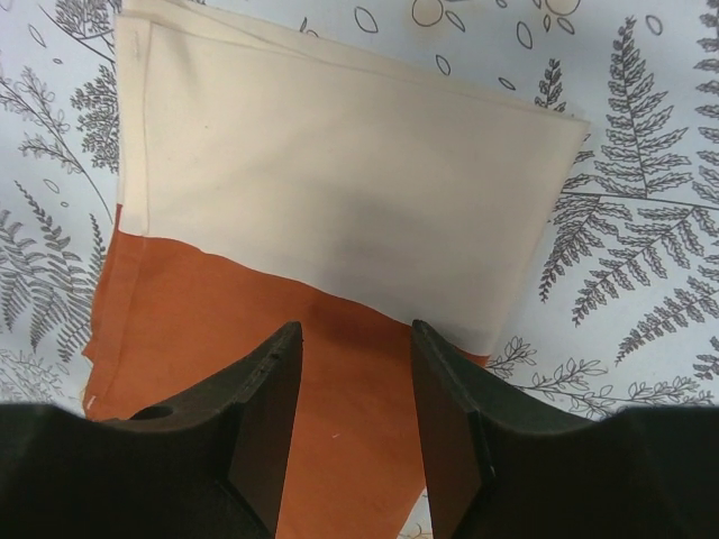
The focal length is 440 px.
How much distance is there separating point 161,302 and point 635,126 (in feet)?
0.583

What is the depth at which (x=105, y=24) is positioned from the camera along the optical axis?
0.500 feet

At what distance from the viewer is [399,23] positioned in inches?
4.80

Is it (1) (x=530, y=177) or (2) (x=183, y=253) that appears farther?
(2) (x=183, y=253)

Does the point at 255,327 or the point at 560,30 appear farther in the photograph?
the point at 255,327

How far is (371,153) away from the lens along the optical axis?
13.9 centimetres

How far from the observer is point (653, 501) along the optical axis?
1.26 inches

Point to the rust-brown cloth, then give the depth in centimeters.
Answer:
(212,326), 18.4 centimeters

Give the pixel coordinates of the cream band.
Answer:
(336, 156)

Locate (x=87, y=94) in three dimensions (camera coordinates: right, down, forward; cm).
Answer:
(-10.4, -6.9, 16.7)

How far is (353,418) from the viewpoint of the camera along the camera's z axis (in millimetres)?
179

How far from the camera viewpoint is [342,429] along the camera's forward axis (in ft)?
0.602

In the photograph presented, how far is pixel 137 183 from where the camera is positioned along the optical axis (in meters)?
0.159

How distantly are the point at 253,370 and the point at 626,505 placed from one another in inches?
3.07

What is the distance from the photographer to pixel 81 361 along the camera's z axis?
0.769ft

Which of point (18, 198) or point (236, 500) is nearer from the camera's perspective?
point (236, 500)

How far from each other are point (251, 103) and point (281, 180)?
0.026 m

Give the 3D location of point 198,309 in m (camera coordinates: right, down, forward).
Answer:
(-0.067, 0.015, 0.183)
